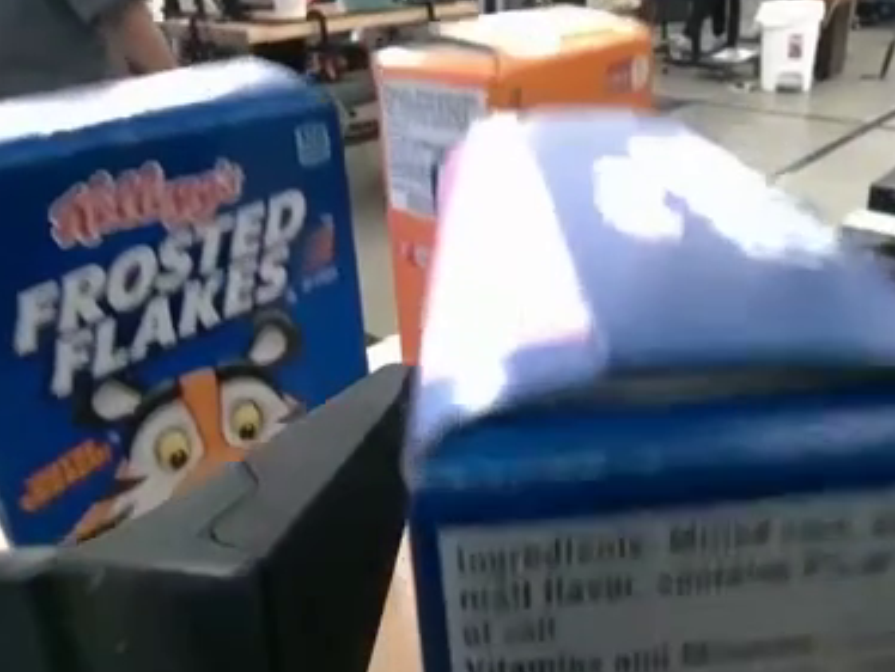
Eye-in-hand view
Turning the photo upside down by flipping it top to bottom, on which side would the blue cereal box at <125, 211> appear, left or right?
Left
Would the test x > width / 2 evaluate to true for the blue cereal box at <125, 211>?
No
